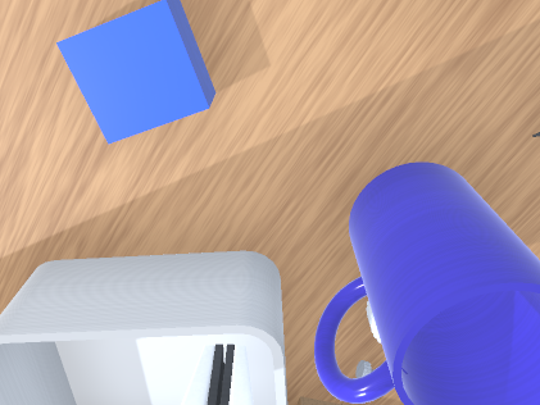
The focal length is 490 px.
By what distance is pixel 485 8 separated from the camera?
0.715 feet

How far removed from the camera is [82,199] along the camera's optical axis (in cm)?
25.5

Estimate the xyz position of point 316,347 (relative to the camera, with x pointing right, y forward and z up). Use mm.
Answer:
(21, 228, -70)

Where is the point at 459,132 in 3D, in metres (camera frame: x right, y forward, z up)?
(0.091, 0.241, 0.033)

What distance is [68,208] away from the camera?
10.12 inches

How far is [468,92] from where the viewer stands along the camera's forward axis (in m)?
0.233

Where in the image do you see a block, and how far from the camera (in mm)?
(140, 69), 199 mm

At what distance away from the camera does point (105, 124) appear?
209 millimetres

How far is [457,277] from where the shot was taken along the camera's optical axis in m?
0.159

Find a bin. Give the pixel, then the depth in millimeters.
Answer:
[128, 390], 309 millimeters

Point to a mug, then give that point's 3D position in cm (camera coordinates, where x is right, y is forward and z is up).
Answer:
(475, 341), at (9.0, 21.4, -6.2)

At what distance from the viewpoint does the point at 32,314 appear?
0.738 feet

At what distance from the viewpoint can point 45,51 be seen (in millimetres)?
224
